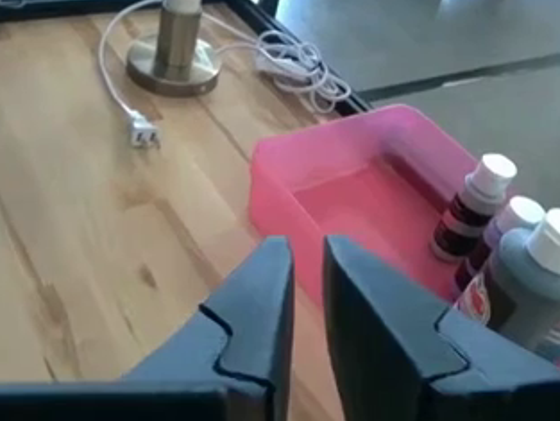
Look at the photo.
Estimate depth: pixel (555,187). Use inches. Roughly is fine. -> 84
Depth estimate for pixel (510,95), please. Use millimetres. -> 2567
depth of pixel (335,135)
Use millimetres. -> 505
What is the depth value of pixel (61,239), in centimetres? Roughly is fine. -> 42
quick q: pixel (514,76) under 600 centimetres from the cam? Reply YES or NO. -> YES.
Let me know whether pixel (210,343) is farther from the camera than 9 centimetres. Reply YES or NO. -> NO.
